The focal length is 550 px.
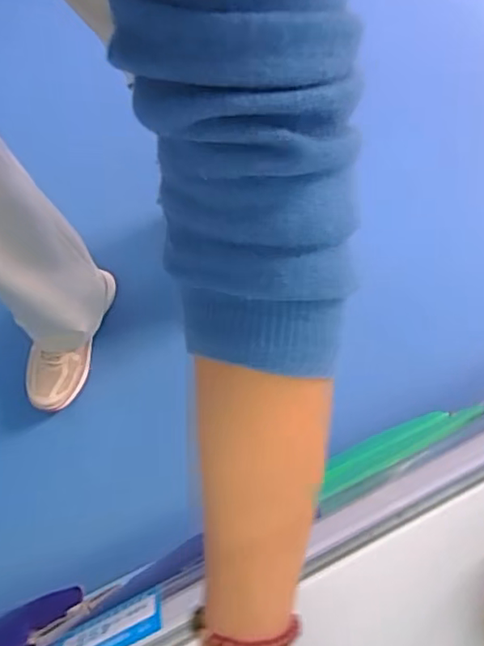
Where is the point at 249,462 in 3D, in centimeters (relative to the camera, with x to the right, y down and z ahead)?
(0.5, 6.1, 25.4)

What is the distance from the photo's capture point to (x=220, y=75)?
168mm

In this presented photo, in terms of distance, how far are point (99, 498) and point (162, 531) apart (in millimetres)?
123

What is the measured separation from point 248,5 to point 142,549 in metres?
0.972

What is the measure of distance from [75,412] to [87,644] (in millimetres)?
684

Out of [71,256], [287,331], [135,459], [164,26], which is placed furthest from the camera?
[135,459]

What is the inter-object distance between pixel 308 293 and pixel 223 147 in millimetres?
62

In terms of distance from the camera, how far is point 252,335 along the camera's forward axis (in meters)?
0.223

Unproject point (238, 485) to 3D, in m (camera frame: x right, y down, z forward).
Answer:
(0.000, 0.072, 0.256)

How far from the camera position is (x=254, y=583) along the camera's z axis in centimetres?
25.6

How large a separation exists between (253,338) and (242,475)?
0.229ft

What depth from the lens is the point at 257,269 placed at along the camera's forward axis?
0.690 feet

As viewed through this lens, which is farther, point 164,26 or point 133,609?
point 133,609

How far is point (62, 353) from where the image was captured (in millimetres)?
977

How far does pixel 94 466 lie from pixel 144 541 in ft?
0.518

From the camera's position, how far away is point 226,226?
0.677ft

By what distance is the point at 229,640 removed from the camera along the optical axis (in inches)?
10.44

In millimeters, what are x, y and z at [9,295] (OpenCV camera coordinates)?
(-297, -39, 765)

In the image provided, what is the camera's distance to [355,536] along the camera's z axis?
0.398 metres

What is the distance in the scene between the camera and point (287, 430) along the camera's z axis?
249 millimetres

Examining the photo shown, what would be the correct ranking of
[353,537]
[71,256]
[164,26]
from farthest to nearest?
[71,256], [353,537], [164,26]

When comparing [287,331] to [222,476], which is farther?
[222,476]

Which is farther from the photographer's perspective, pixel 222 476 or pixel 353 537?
pixel 353 537
